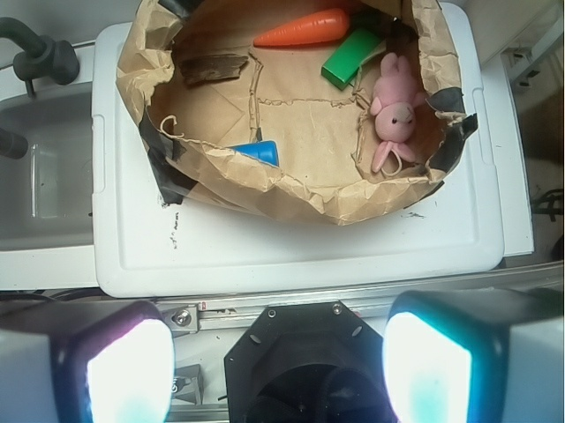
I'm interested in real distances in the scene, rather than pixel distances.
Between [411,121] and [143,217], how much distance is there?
0.871ft

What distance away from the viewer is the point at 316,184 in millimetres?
281

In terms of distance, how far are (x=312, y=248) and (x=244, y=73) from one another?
0.188 meters

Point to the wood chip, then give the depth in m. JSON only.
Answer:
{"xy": [212, 69], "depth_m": 0.285}

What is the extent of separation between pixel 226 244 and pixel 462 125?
0.208 m

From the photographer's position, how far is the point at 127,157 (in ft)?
0.928

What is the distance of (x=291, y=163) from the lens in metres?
0.284

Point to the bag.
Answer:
[291,198]

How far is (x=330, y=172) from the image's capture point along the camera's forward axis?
283mm

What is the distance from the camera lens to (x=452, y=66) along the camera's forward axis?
0.187m

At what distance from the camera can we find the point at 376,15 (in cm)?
27.4

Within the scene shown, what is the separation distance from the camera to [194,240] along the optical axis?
27.7 cm

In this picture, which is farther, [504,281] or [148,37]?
[504,281]

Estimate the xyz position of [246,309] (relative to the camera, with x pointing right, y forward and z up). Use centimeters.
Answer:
(-2.1, 27.7, -9.0)

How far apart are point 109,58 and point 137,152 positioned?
10.5cm

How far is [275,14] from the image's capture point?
0.923ft

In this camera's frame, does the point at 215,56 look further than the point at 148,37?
Yes

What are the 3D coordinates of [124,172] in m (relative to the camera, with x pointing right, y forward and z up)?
(-0.142, 0.282, 0.043)
